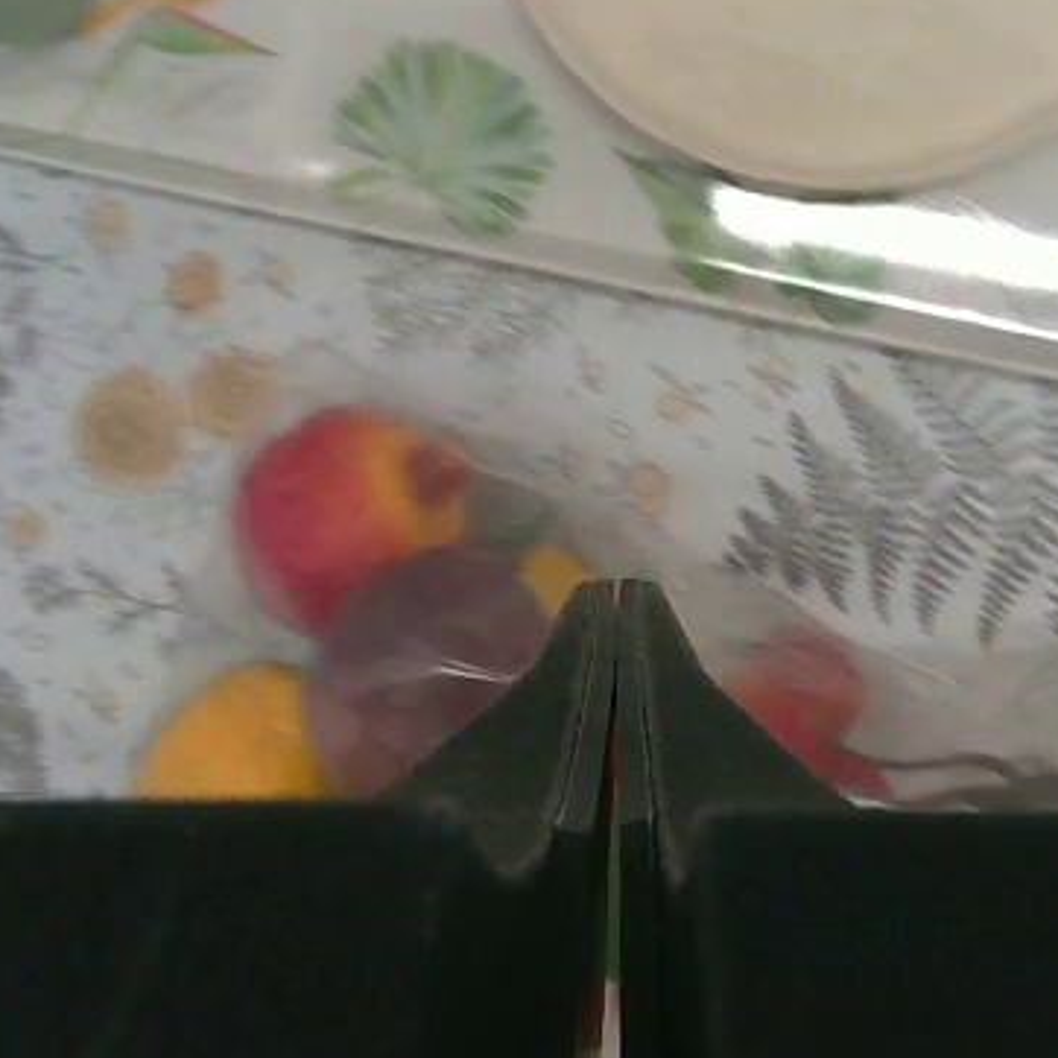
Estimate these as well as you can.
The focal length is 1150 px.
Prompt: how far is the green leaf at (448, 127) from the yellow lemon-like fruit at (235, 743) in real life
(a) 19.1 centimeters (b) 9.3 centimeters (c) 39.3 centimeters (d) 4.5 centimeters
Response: a

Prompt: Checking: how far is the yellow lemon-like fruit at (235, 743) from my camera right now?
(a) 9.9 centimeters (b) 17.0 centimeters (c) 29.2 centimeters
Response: c

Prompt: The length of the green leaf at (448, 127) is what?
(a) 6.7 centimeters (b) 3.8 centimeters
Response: a

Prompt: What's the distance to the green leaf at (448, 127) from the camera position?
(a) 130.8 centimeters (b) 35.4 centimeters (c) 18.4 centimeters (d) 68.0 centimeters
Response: b

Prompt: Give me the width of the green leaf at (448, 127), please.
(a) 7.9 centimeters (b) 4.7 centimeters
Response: b

